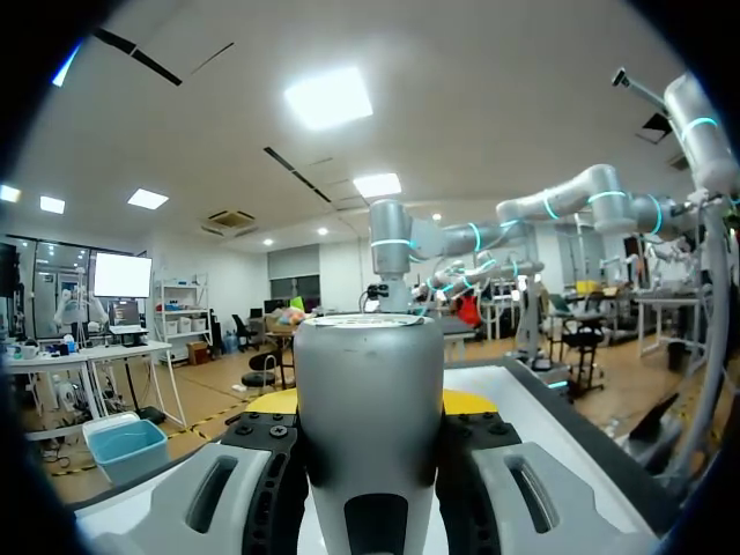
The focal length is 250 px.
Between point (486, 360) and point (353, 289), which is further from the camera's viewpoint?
point (353, 289)

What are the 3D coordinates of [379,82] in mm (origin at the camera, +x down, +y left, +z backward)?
(-1587, -32, -1420)

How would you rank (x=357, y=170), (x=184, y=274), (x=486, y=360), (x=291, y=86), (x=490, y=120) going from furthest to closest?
(x=184, y=274) → (x=357, y=170) → (x=490, y=120) → (x=291, y=86) → (x=486, y=360)

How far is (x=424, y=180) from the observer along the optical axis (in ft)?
10.543

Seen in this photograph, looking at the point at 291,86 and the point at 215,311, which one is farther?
the point at 215,311

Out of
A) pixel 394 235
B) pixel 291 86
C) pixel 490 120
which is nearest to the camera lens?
pixel 394 235

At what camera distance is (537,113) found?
1.541 metres

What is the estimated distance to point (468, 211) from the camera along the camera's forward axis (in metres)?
4.170

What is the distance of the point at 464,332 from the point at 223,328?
194.83 inches

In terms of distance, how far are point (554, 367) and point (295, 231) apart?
4.843 meters

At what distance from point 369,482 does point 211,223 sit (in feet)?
15.863

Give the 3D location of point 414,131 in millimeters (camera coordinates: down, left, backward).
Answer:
(-1563, -391, -2094)

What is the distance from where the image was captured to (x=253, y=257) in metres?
5.558

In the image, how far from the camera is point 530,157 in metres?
2.368

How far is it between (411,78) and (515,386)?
6.740 feet

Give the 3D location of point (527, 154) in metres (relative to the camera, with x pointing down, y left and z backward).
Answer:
(-1.647, -1.900, -2.297)

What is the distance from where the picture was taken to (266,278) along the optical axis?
5889mm

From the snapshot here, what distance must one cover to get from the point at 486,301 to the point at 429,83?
3.913 meters

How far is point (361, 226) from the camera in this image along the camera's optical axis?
15.848 ft

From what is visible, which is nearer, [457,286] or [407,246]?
[407,246]

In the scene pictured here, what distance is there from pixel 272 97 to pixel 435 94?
133.8cm

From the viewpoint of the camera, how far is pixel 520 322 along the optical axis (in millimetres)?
1870

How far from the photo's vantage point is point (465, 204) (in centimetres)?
386.5
